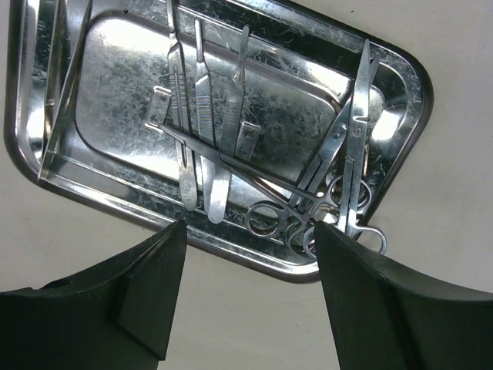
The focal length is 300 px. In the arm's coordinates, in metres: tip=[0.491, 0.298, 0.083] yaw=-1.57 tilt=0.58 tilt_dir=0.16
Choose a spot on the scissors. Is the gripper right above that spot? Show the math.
Scissors: pixel (316, 173)
Going straight down, the gripper lands at: (259, 191)
Error right in the picture ≈ 0.036 m
Error up in the picture ≈ 0.014 m
Picture right, in the arm's axes = (cos(yaw), sin(yaw)) = (cos(-1.57), sin(-1.57)) = (0.001, -1.000)
Picture up, in the arm's axes = (-sin(yaw), cos(yaw)) = (1.000, 0.001)
Move = error right × picture right + error up × picture up = 0.036 × (0.001, -1.000) + 0.014 × (1.000, 0.001) = (0.014, -0.036) m
New position = tip + move = (0.491, 0.298) + (0.014, -0.036) = (0.505, 0.262) m
Distance to move = √(0.014² + (-0.036)²) = 0.039 m
Lined up (within 0.02 m)? 0.039 ≥ 0.02, so no
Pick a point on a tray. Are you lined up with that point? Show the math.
Tray: pixel (113, 165)
Going straight down, the gripper lands at: (259, 191)
Error right in the picture ≈ -0.101 m
Error up in the picture ≈ 0.015 m
Picture right, in the arm's axes = (cos(yaw), sin(yaw)) = (cos(-1.57), sin(-1.57)) = (0.001, -1.000)
Picture up, in the arm's axes = (-sin(yaw), cos(yaw)) = (1.000, 0.001)
Move = error right × picture right + error up × picture up = -0.101 × (0.001, -1.000) + 0.015 × (1.000, 0.001) = (0.015, 0.101) m
New position = tip + move = (0.491, 0.298) + (0.015, 0.101) = (0.506, 0.399) m
Distance to move = √(0.015² + 0.101²) = 0.102 m
Lined up (within 0.02 m)? 0.102 ≥ 0.02, so no
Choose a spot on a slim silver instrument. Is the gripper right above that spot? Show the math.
Slim silver instrument: pixel (175, 55)
Going straight down, the gripper lands at: (259, 191)
Error right in the picture ≈ -0.050 m
Error up in the picture ≈ 0.084 m
Picture right, in the arm's axes = (cos(yaw), sin(yaw)) = (cos(-1.57), sin(-1.57)) = (0.001, -1.000)
Picture up, in the arm's axes = (-sin(yaw), cos(yaw)) = (1.000, 0.001)
Move = error right × picture right + error up × picture up = -0.050 × (0.001, -1.000) + 0.084 × (1.000, 0.001) = (0.084, 0.050) m
New position = tip + move = (0.491, 0.298) + (0.084, 0.050) = (0.575, 0.348) m
Distance to move = √(0.084² + 0.050²) = 0.098 m
Lined up (within 0.02 m)? 0.098 ≥ 0.02, so no
